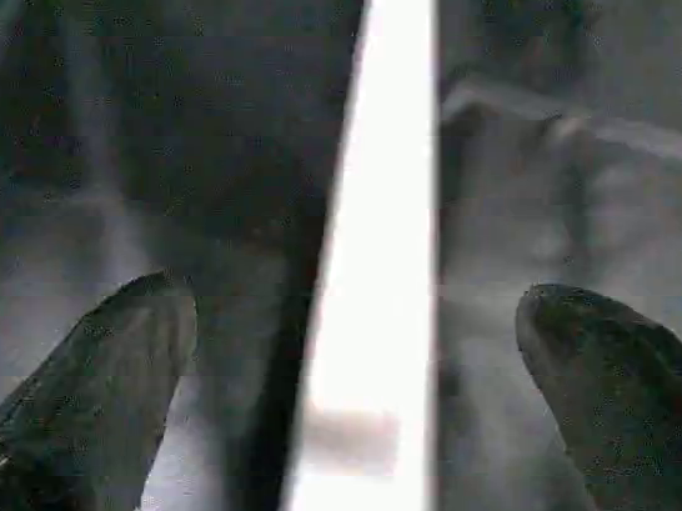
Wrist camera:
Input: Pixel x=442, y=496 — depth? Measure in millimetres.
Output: approx. 165 millimetres
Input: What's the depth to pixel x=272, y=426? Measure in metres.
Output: approx. 0.165 metres
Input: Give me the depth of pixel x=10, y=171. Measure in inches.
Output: approx. 7.4 inches
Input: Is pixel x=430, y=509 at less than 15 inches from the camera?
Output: yes
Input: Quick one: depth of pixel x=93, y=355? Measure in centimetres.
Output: approx. 6.8 centimetres
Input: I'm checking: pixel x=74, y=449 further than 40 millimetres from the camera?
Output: yes
